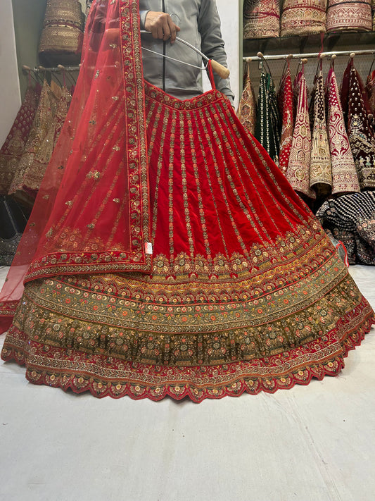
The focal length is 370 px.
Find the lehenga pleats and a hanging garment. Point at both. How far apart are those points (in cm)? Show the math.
Lehenga pleats: at (339, 143), depth ≈ 294.8 cm
Hanging garment: at (301, 144), depth ≈ 298.0 cm
Gap in the image plane ≈ 29.3 cm
Depth gap = 298.0 − 294.8 = 3.2 cm
Straight-line distance = √(gap in the image plane² + depth gap²) = √(29.3² + 3.2²) = 29.5 cm
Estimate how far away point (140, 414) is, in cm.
138.3
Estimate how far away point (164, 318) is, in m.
1.590
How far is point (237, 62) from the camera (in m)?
3.175
